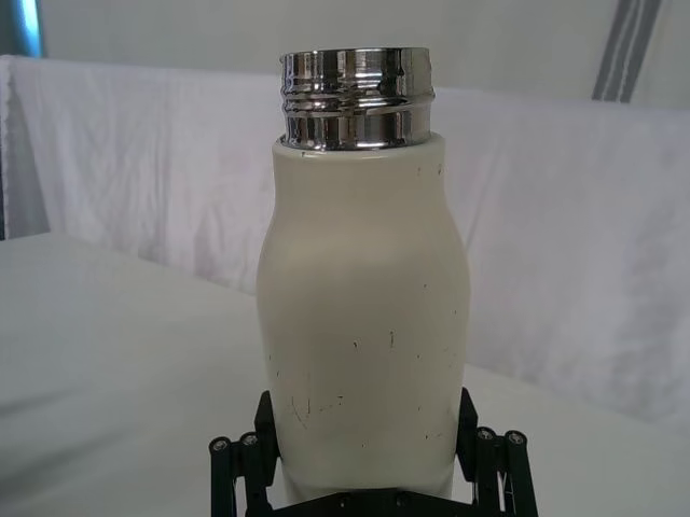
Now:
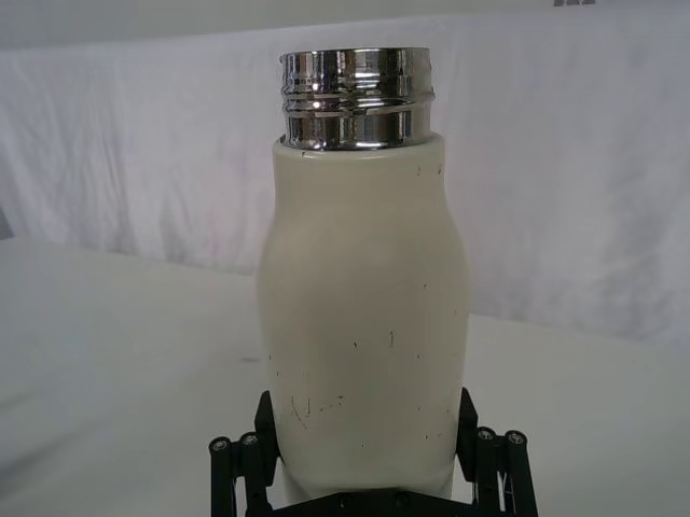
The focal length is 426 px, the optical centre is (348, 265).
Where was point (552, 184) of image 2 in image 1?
[577, 260]
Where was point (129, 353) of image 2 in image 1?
[160, 364]
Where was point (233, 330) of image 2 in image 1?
[259, 354]
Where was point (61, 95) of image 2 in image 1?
[125, 108]
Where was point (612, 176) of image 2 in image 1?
[635, 260]
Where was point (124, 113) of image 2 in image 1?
[180, 133]
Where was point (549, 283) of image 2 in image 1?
[563, 352]
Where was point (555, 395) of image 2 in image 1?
[563, 464]
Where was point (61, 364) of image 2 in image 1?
[96, 365]
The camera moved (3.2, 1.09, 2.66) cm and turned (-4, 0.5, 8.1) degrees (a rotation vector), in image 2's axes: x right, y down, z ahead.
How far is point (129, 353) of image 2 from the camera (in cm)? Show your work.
Match in image 1: (160, 364)
Lens distortion: small
With the camera's turn undone = (160, 364) rotated by (4, -0.5, -8.1) degrees = (172, 359)
Parallax in x = 172 − 129 = 43 px
Pixels from centre = 172 − 348 = -176 px
Depth = (focal length × move right − pixels from centre × move ahead) ÷ parallax = (426 × 3.2 − (-176) × 2.66) ÷ 43 = (1363.2 − (-468.16)) ÷ 43 = 1831.36 ÷ 43 = 42.6 cm
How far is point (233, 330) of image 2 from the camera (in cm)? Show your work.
Match in image 1: (259, 354)
Lens distortion: small
With the camera's turn undone = (259, 354) rotated by (4, -0.5, -8.1) degrees = (268, 335)
Parallax in x = 268 − 233 = 35 px
Pixels from centre = 268 − 348 = -80 px
Depth = (focal length × move right − pixels from centre × move ahead) ÷ parallax = (426 × 3.2 − (-80) × 2.66) ÷ 35 = (1363.2 − (-212.8)) ÷ 35 = 1576 ÷ 35 = 45.0 cm
